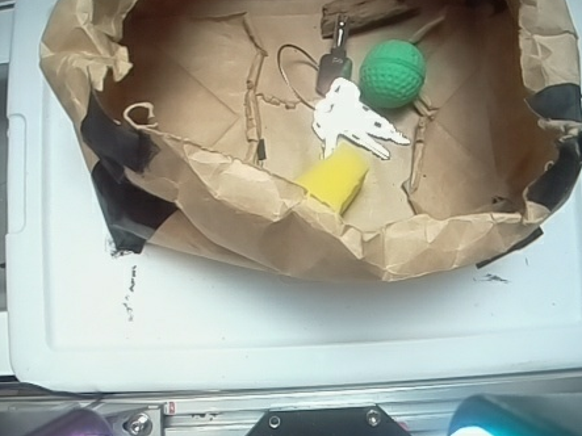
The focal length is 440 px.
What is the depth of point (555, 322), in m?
0.283
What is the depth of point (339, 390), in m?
0.287
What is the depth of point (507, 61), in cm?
26.5
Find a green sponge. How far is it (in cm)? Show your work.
Location: (390, 74)
Edges: (360, 73), (425, 79)
Span in pixels = √((425 − 360)² + (79 − 73)²) = 65 px
Real span ≈ 4.0 cm
Distance from the camera = focal length × real span ÷ span in pixels = 440 × 4.0 ÷ 65 = 27.1 cm
